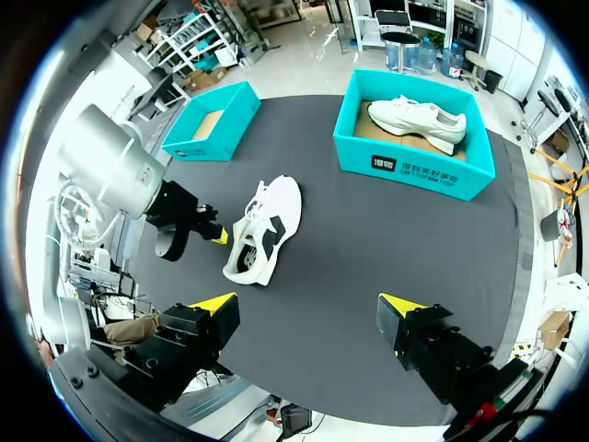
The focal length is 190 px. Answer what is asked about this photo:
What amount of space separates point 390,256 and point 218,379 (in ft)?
3.606

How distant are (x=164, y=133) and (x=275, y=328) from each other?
146.7 centimetres

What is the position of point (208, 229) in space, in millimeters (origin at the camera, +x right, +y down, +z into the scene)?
(-185, 6, 322)

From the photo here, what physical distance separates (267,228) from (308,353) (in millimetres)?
320

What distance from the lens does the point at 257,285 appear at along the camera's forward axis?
0.480 m

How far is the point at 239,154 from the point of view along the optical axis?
61.6cm

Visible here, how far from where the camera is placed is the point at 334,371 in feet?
1.225

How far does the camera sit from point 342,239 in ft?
1.480

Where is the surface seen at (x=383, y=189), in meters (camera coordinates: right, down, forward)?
(0.186, -0.094, 0.454)

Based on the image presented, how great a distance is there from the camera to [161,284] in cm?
59.3

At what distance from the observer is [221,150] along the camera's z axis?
0.567 m

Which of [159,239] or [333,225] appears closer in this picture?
[159,239]

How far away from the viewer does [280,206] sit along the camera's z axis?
45.6 centimetres

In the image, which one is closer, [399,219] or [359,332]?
[359,332]

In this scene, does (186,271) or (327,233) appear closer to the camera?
(327,233)

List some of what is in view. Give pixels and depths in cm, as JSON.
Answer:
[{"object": "shoe", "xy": [267, 226], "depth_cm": 43.0}]

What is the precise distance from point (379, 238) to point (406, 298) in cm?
15.5

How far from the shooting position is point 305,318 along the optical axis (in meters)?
0.428
